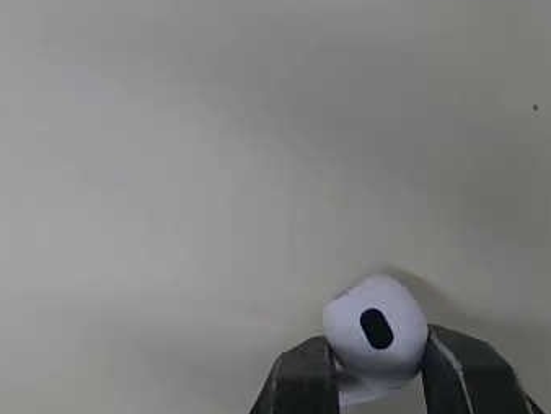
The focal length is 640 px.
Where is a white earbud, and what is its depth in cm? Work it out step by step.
Location: (375, 326)
Endpoints: (365, 279), (389, 391)
Size in the image = √((389 − 365)² + (391 − 279)²) = 115 px
True size ≈ 1.8 cm
Depth = focal length × true size ÷ size in the image = 640 × 1.8 ÷ 115 = 10.0 cm
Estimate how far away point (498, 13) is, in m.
0.10
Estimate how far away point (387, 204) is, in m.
0.10
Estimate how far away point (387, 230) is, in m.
0.10
